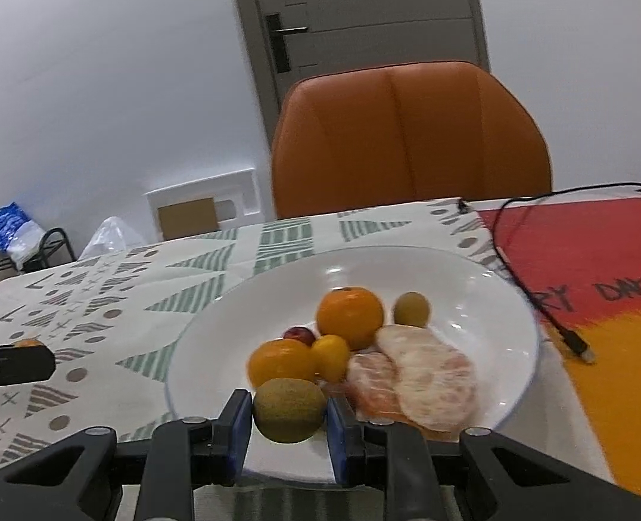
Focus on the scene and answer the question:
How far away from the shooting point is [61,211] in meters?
1.773

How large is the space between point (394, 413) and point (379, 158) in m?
0.602

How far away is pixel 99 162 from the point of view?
168.9cm

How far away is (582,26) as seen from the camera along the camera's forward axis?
83.4 centimetres

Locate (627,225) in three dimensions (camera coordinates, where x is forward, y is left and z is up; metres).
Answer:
(0.389, -0.324, 0.043)

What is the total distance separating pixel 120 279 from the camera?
1.476 ft

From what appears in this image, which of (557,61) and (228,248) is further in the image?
(557,61)

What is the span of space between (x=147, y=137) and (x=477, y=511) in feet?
5.982

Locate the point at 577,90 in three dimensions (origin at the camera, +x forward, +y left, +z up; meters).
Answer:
(0.962, -0.673, 0.453)

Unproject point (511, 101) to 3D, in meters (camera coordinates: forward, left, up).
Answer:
(0.691, -0.333, 0.280)

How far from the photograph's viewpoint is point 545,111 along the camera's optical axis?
1177 mm

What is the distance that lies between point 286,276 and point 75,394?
18.1 centimetres

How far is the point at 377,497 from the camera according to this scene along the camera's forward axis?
0.599ft

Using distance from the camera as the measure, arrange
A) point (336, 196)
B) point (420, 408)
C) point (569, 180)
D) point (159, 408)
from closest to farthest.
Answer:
point (420, 408)
point (159, 408)
point (336, 196)
point (569, 180)

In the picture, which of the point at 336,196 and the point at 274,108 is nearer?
the point at 336,196

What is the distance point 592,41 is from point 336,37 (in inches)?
37.00

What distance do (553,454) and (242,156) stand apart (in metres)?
1.647

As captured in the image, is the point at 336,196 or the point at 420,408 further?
the point at 336,196

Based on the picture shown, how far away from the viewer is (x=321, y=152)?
2.303ft

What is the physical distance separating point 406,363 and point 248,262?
235 millimetres

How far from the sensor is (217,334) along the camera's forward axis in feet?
0.913

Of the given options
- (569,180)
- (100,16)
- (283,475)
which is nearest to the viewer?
(283,475)

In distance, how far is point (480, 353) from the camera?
0.234 meters
